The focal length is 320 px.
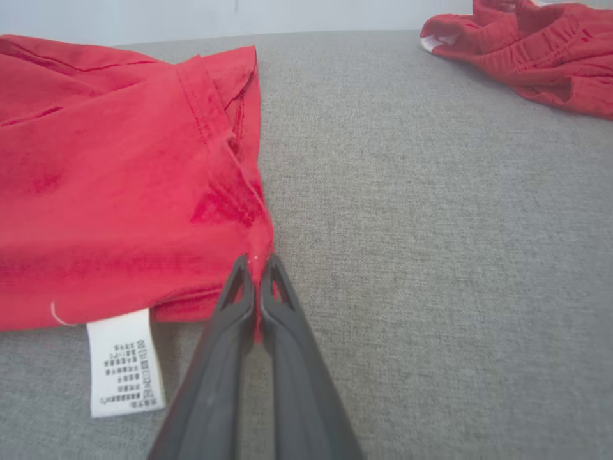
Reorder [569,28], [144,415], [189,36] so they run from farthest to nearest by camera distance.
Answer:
[189,36] → [569,28] → [144,415]

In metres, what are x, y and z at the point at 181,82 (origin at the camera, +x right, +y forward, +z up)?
(-0.076, 0.190, 0.090)

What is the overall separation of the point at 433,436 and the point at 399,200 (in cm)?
9.9

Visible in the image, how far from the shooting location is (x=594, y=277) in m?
0.13

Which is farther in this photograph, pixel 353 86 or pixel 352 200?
pixel 353 86

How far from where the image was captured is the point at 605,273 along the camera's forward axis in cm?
13.5

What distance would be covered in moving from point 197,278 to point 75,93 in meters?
0.18

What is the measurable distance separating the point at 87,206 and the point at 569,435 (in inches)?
8.32

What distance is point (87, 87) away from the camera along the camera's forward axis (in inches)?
8.10

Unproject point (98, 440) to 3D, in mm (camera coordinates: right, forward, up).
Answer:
(-70, 91, -71)

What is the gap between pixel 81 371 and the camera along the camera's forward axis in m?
0.10

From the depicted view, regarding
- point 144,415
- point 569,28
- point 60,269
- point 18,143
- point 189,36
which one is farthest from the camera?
point 189,36

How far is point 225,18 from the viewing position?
0.51 m

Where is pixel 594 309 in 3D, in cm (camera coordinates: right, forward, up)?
(10.8, 12.5, -3.0)

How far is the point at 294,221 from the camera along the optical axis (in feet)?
0.49

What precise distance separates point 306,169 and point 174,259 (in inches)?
3.29

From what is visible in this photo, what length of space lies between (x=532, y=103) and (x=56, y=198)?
28.9 cm

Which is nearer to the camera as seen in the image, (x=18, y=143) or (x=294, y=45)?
(x=18, y=143)

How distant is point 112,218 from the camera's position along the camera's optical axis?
14.1cm

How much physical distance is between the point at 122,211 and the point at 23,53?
0.18 meters

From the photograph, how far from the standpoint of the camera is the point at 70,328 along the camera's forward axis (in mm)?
116

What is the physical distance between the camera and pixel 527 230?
0.15m

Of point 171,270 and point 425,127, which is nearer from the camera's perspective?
point 171,270
